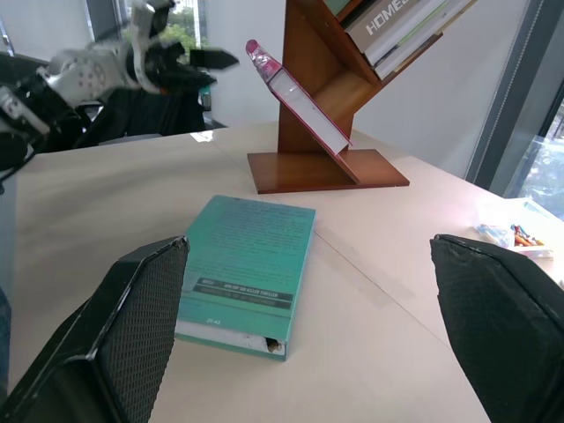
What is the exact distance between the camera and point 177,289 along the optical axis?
3.70 inches

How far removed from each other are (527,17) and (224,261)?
3.182ft

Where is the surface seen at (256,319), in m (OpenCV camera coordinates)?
(-0.020, 0.108, 0.347)

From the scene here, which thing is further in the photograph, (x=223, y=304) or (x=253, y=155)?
(x=253, y=155)

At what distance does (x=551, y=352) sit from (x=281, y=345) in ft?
0.969

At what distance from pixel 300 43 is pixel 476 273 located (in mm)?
664

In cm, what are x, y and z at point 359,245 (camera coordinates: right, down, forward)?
(11.7, 4.8, 49.1)

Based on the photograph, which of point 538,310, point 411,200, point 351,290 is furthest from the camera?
point 411,200

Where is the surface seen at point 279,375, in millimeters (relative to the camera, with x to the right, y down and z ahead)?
(3, 152, 318)

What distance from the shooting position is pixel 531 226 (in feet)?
1.664

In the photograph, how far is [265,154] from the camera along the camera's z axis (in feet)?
2.406

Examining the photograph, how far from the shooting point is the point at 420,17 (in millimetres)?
516

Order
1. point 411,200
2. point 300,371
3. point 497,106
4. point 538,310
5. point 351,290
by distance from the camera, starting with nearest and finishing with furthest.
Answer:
point 538,310, point 300,371, point 351,290, point 411,200, point 497,106

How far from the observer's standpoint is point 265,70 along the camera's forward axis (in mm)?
549

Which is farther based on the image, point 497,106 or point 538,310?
point 497,106

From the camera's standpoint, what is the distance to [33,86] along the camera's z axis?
0.429 meters

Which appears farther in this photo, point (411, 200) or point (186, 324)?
point (411, 200)

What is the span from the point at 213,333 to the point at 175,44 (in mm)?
383

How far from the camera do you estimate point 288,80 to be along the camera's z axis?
0.542 m

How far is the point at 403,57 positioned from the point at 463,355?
57.2 cm

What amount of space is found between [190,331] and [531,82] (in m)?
1.022

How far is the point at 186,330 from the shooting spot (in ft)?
1.154

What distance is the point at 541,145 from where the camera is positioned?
0.888 metres
